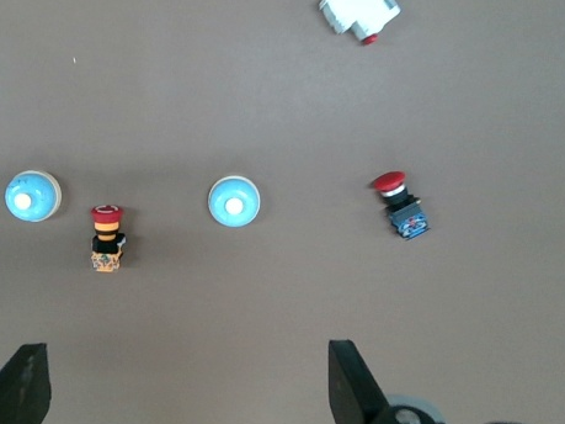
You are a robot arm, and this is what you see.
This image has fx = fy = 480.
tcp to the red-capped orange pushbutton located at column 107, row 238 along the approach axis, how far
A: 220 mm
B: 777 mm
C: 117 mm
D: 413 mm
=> D
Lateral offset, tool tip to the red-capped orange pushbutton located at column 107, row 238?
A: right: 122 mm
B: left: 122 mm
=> B
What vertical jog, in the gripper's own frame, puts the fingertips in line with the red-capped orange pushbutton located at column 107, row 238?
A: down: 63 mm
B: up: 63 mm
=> A
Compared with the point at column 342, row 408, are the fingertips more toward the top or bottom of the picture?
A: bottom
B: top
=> B
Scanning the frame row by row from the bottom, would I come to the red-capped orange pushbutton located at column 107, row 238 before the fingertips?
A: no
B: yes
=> A
